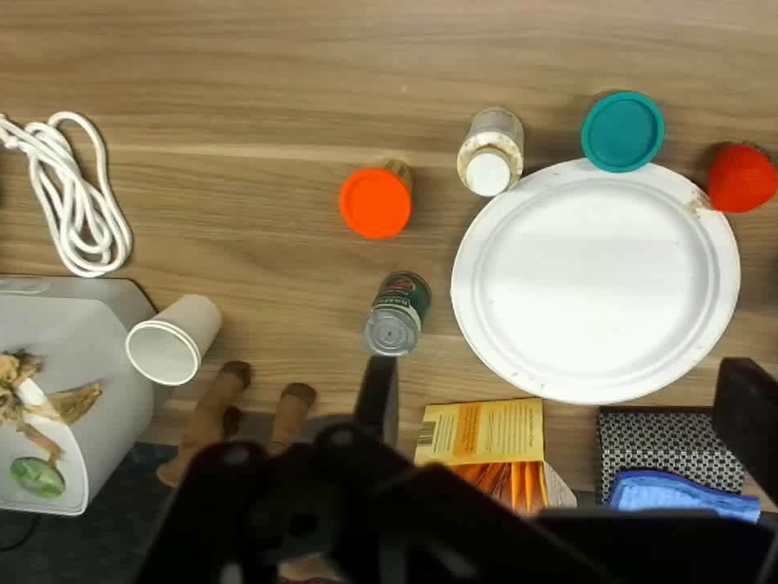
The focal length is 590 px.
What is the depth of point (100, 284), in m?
0.542
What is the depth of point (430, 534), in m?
0.084
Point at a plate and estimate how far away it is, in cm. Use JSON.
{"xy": [596, 270], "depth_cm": 47.9}
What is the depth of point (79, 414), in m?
0.451
